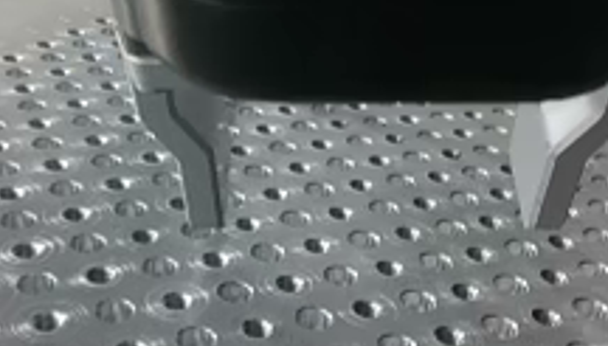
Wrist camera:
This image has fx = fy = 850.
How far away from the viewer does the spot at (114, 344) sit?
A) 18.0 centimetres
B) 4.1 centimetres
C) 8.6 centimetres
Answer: A)
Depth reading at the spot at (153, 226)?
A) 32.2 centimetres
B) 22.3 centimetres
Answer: B)
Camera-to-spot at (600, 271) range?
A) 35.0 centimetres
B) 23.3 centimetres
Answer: B)
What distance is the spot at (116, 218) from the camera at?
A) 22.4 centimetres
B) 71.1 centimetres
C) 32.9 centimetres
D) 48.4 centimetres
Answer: A)
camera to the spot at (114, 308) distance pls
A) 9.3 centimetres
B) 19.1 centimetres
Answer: B)
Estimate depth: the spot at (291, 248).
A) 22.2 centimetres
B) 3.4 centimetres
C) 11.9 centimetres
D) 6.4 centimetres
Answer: A)
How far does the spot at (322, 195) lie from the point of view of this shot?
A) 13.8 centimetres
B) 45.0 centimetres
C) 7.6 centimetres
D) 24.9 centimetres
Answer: D)
